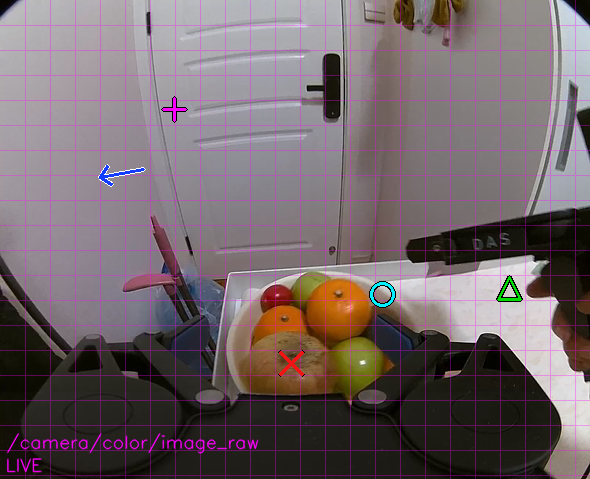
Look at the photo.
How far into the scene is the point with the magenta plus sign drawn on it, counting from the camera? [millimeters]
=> 929 mm
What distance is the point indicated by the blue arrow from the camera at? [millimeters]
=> 663 mm
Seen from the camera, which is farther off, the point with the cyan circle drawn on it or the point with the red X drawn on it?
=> The point with the cyan circle drawn on it
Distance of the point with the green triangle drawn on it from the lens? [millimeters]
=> 340 mm
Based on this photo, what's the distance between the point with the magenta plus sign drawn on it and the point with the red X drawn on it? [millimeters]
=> 1105 mm
